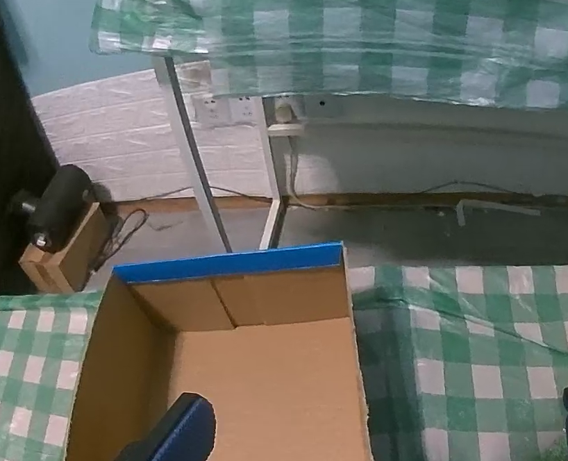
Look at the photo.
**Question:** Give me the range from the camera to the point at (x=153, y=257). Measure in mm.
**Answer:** It's 1072 millimetres away.

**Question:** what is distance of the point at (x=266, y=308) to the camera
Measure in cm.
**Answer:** Depth: 41.1 centimetres.

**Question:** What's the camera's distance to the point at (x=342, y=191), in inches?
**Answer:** Around 41.6 inches.

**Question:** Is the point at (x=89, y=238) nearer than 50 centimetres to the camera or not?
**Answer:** nope

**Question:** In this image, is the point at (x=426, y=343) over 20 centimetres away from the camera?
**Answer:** yep

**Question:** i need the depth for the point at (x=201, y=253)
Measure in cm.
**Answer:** 104.9 centimetres from the camera.

